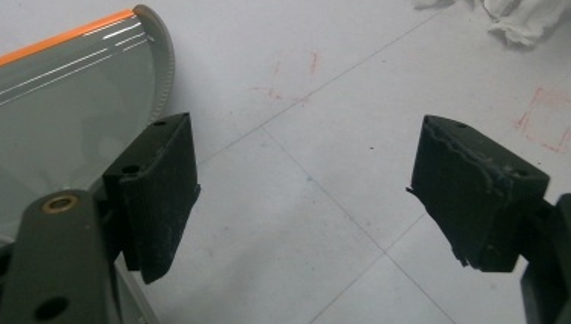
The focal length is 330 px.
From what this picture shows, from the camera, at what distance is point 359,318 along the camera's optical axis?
13.5cm

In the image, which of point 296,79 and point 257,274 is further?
point 296,79

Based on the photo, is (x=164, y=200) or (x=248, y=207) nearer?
(x=164, y=200)

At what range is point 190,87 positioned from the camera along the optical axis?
0.201 m

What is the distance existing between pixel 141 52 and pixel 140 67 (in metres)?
0.014

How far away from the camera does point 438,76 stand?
0.684ft

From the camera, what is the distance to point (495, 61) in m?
0.216

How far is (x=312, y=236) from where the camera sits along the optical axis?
0.153 metres

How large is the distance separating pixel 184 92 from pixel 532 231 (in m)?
0.181

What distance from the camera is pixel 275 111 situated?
0.631ft

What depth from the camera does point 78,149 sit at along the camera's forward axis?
0.576 feet

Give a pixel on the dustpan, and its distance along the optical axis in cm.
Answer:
(46,99), 19.3 cm

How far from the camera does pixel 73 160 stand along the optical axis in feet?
0.565

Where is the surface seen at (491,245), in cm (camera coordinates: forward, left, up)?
(7.7, -4.8, -2.0)

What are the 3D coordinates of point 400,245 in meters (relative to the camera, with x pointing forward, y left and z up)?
(0.152, -0.053, -0.039)

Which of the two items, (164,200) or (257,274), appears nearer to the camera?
(164,200)

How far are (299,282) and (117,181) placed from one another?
93 mm

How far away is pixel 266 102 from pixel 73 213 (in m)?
0.137
